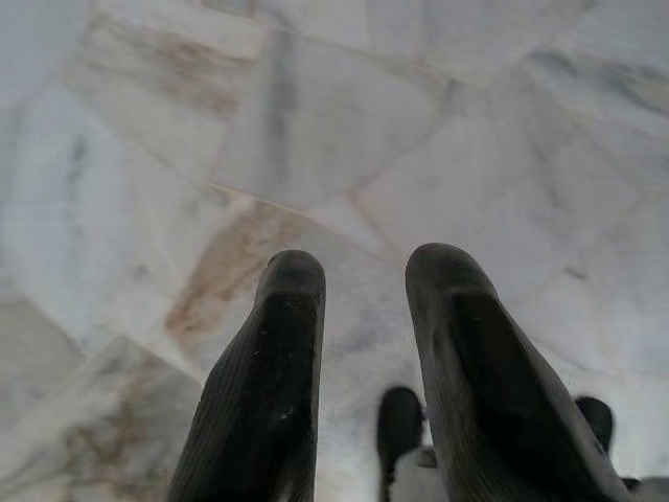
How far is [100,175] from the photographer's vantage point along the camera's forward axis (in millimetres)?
774

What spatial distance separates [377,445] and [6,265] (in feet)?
2.313

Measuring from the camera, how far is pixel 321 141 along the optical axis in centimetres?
72.3

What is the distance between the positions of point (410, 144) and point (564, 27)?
41.3cm

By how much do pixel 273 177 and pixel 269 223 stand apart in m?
0.080

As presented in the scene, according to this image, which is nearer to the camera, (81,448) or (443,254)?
(443,254)

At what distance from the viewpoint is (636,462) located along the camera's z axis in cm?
62.0

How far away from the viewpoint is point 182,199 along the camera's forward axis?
722 mm

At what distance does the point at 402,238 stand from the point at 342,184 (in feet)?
0.442

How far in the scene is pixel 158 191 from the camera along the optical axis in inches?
28.88

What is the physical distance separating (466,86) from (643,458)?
650mm

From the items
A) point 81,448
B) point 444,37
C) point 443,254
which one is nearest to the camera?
point 443,254

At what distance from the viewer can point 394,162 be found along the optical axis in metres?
0.709

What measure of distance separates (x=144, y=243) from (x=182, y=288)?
10.5 centimetres

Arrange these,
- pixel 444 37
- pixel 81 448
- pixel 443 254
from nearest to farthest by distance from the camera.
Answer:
1. pixel 443 254
2. pixel 81 448
3. pixel 444 37

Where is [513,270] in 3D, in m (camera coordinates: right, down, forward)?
(0.280, 0.032, 0.670)

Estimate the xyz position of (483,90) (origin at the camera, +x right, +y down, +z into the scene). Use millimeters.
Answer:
(260, -283, 747)

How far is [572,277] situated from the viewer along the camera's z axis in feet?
2.183

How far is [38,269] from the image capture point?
0.733m

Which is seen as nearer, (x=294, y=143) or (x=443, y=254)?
(x=443, y=254)

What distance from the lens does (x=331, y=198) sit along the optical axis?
701 mm

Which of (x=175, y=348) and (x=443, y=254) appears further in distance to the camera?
(x=175, y=348)

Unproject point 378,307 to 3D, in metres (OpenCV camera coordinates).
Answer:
(0.066, 0.091, 0.666)
